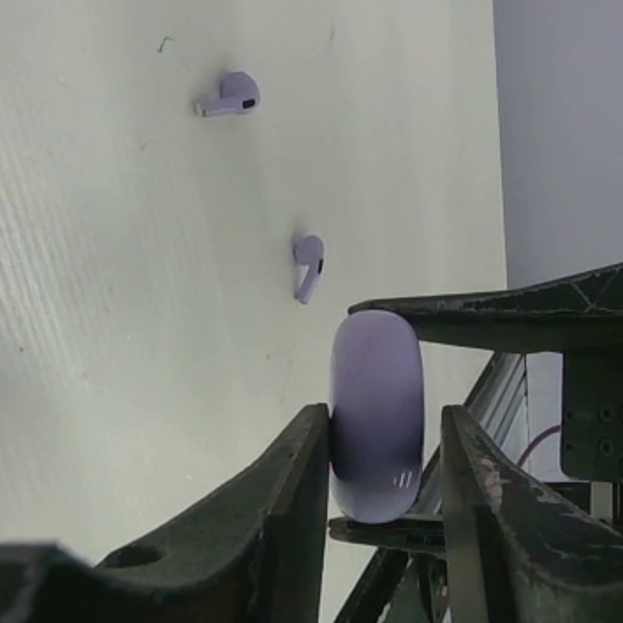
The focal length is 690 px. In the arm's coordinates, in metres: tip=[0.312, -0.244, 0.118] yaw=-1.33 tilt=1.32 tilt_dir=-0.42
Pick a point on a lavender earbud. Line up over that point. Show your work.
Lavender earbud: pixel (240, 97)
Going straight down, the gripper lands at: (19, 394)
Offset right in the picture ≈ 0.087 m
Offset up in the picture ≈ 0.106 m
Picture right, in the arm's axes = (cos(yaw), sin(yaw)) = (cos(-1.33), sin(-1.33)) = (0.238, -0.971)
Picture up, in the arm's axes = (-sin(yaw), cos(yaw)) = (0.971, 0.238)
Move = offset right × picture right + offset up × picture up = 0.087 × (0.238, -0.971) + 0.106 × (0.971, 0.238) = (0.124, -0.059) m
Target = tip + move = (0.312, -0.244) + (0.124, -0.059) = (0.436, -0.303) m
Distance to move = √(0.124² + (-0.059)²) = 0.137 m
Lined up already (within 0.02 m)? 0.137 ≥ 0.02, so no
